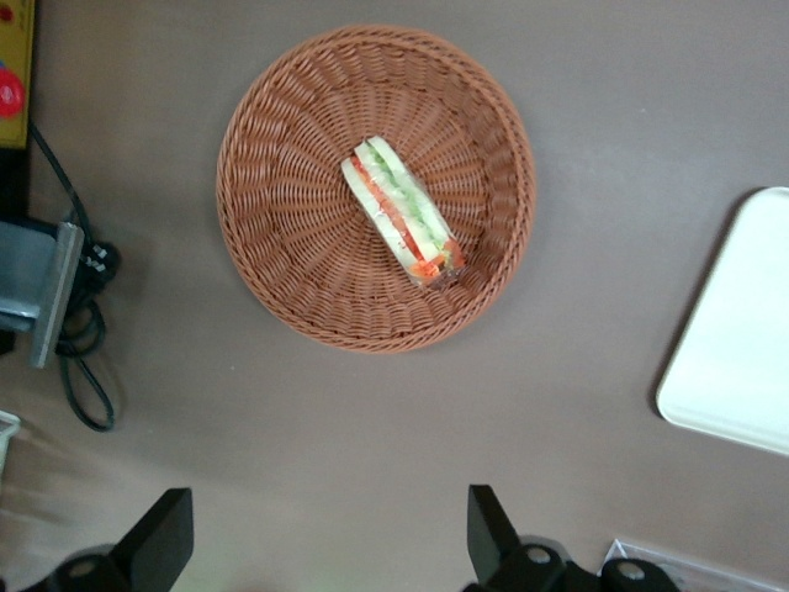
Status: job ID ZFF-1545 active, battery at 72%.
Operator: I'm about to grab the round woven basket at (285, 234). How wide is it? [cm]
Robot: 29.3 centimeters
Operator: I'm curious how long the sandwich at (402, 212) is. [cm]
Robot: 16.1 centimeters
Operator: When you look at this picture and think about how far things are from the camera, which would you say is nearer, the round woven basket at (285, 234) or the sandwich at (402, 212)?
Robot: the sandwich
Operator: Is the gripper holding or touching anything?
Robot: No, the black gripper fingers at the bottom don't appear to be holding or touching anything.
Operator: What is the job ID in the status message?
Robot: The job ID is ZFF-1545.
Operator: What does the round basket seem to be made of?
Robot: It seems to be made of woven brown wicker or a similar material.
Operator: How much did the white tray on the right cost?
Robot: I can't tell from the photo what the tray cost.
